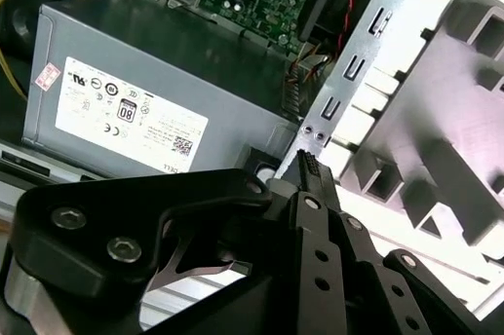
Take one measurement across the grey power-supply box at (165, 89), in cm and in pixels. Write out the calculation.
Physical size ≈ 13.2 cm
Edges: (32, 72), (280, 105)
Apparent size = √((280 − 32)² + (105 − 72)²) = 250 px
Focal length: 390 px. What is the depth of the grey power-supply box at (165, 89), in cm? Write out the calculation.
Depth = focal length × physical size / apparent size = 390 × 13.2 / 250 = 20.6 cm
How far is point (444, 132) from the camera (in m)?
0.37
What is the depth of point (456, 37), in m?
0.31
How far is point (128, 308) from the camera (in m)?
0.08
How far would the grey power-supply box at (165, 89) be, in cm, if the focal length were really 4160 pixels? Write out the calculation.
Depth = focal length × physical size / apparent size = 4160 × 13.2 / 250 = 219.6 cm
